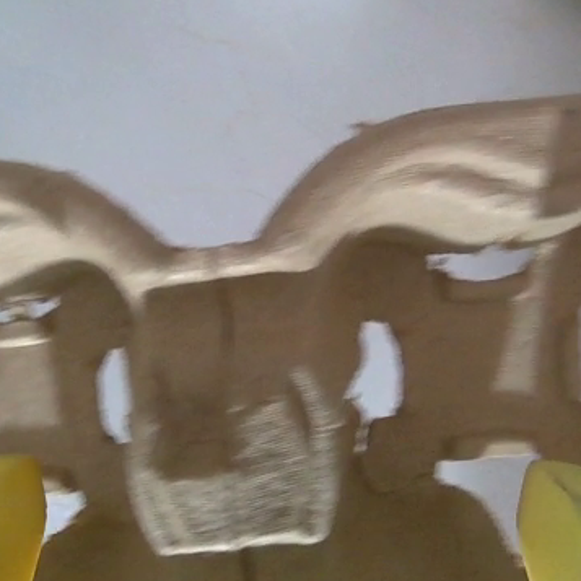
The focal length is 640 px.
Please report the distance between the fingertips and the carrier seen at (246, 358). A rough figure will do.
2 cm.

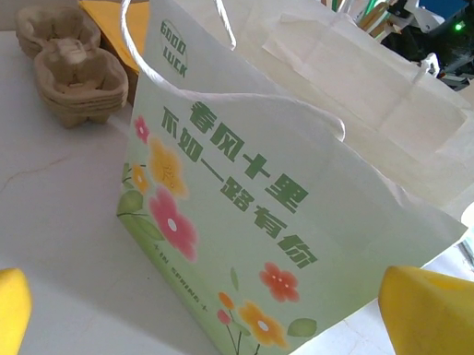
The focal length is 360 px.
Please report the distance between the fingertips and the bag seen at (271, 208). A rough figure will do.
12 cm.

